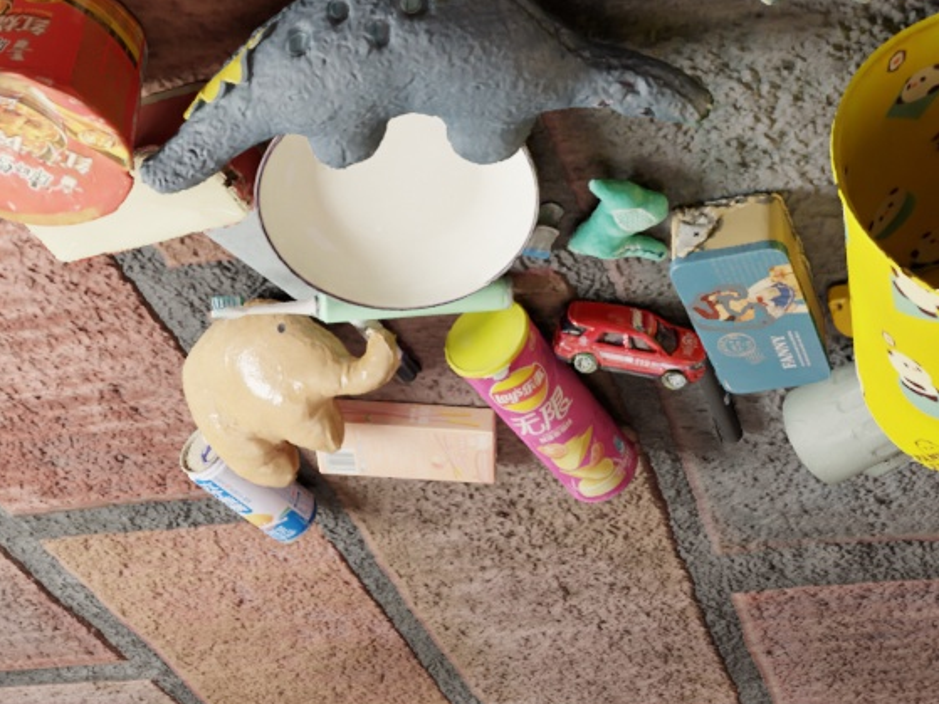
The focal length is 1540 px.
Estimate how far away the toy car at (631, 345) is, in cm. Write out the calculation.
Edges: (554, 336), (709, 365)
Real size across the line of sight ≈ 12.1 cm
Size in pixels = √((709 - 554)² + (365 - 336)²) = 158 px
Depth = focal length · real size / size in pixels = 1540 · 12.1 / 158 = 117.9 cm
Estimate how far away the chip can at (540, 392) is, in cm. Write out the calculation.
Edges: (461, 315), (625, 489)
Real size across the line of sight ≈ 19.2 cm
Size in pixels = √((625 - 461)² + (489 - 315)²) = 239 px
Depth = focal length · real size / size in pixels = 1540 · 19.2 / 239 = 123.7 cm
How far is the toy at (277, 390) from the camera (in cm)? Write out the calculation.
Edges: (181, 371), (398, 370)
Real size across the line of sight ≈ 16.9 cm
Size in pixels = √((398 - 181)² + (371 - 370)²) = 217 px
Depth = focal length · real size / size in pixels = 1540 · 16.9 / 217 = 119.9 cm
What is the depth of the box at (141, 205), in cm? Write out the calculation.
Edges: (194, 89), (44, 247)
Real size across the line of sight ≈ 14.9 cm
Size in pixels = √((194 - 44)² + (247 - 89)²) = 218 px
Depth = focal length · real size / size in pixels = 1540 · 14.9 / 218 = 105.3 cm
